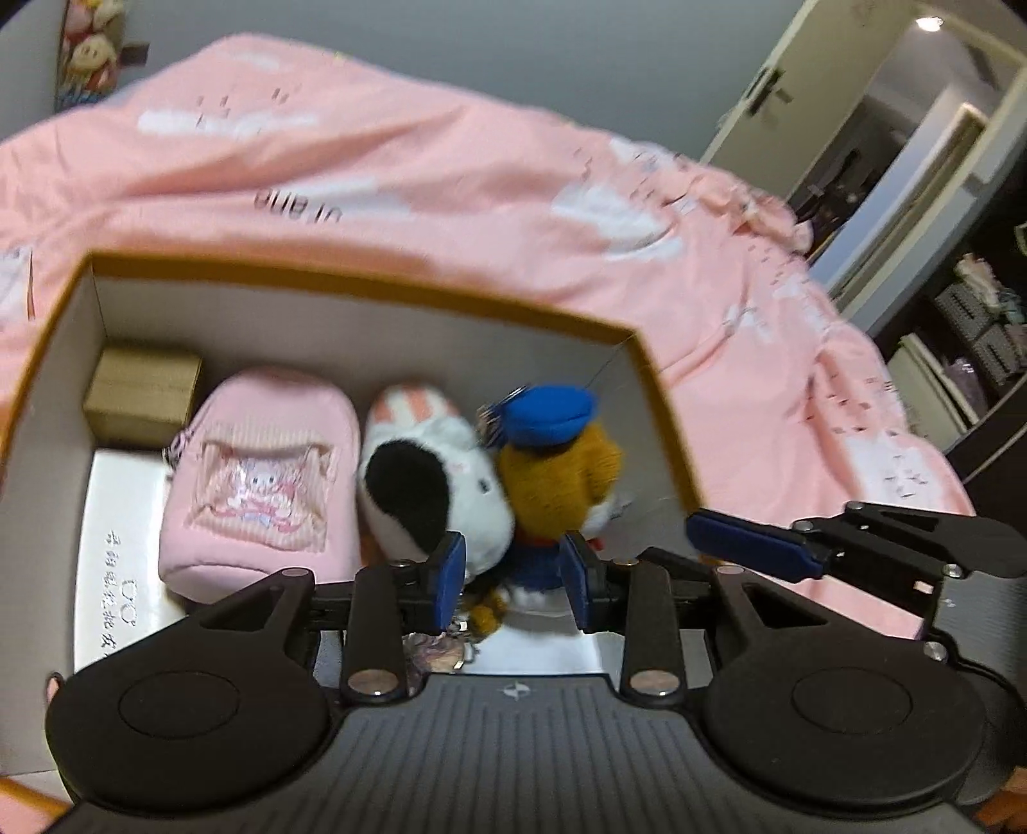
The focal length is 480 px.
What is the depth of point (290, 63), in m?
0.612
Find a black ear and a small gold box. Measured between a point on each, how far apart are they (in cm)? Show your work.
Black ear: at (408, 485), depth: about 19.5 cm
Small gold box: at (140, 395), depth: about 17.5 cm
Gap in the image plane: about 13.9 cm
Depth gap = 19.5 - 17.5 = 2.0 cm
Total distance = sqrt(gap in the image plane^2 + depth gap^2) = sqrt(13.9^2 + 2.0^2) = 14.0 cm
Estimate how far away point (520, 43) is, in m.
1.360
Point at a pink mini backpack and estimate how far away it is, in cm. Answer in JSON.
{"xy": [262, 499], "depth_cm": 18.7}
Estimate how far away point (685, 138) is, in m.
1.729
